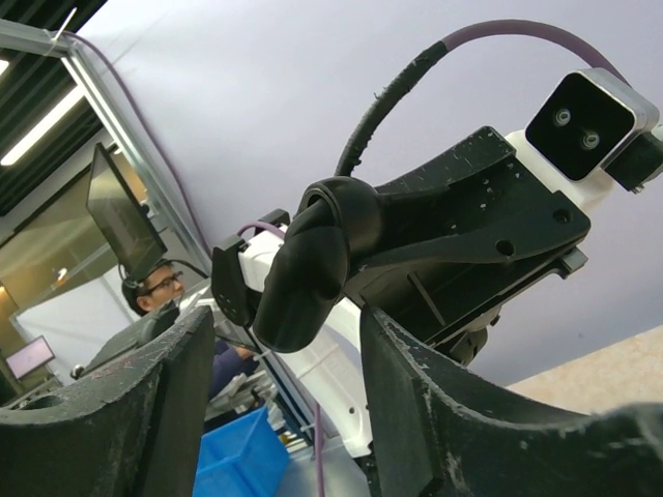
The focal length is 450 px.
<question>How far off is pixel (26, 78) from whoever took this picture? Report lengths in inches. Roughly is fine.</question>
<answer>~105 in</answer>
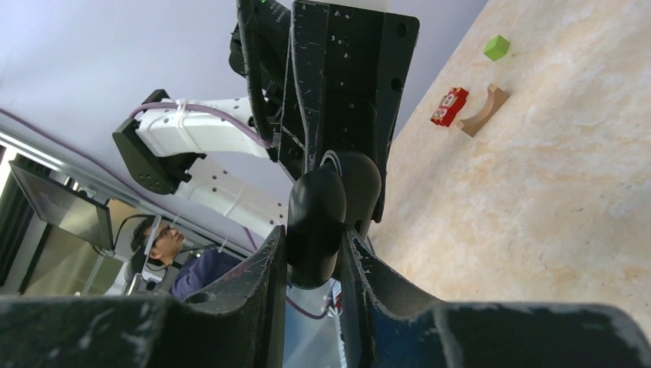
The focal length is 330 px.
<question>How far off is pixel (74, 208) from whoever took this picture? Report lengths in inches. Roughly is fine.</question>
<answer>~30 in</answer>
